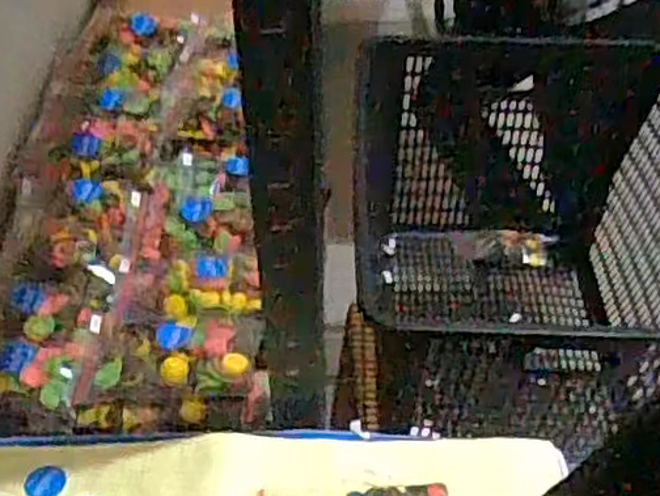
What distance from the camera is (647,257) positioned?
1184 millimetres

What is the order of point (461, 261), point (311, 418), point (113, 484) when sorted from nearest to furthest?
point (113, 484)
point (311, 418)
point (461, 261)

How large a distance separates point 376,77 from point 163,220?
60.1cm

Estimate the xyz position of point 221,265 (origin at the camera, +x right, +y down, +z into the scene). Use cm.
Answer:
(-9.0, 1.4, 69.1)

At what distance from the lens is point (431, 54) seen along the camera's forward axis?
1.26m

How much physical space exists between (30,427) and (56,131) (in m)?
0.35

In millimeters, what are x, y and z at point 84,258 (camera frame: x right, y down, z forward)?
(-208, 9, 698)

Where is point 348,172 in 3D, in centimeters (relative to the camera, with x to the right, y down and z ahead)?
(2.8, -11.4, 129.4)

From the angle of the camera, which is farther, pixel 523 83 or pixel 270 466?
pixel 523 83

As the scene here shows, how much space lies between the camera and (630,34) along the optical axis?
134.2cm

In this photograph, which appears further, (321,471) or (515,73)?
(515,73)

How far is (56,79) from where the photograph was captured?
0.87 meters

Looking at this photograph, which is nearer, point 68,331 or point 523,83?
point 68,331

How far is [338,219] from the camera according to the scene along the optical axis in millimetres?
1264

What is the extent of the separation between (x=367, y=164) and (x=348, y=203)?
7.3 centimetres

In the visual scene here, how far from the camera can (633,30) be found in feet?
4.39

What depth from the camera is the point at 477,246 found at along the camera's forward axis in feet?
4.04

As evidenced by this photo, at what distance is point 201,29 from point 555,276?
61.4 cm

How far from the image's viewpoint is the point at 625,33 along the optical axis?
134.0 centimetres

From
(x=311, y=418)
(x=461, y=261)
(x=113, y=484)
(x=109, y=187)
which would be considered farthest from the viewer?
(x=461, y=261)

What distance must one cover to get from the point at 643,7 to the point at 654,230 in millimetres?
357

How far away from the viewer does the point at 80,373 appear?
60.5 cm

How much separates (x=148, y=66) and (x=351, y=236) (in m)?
0.44
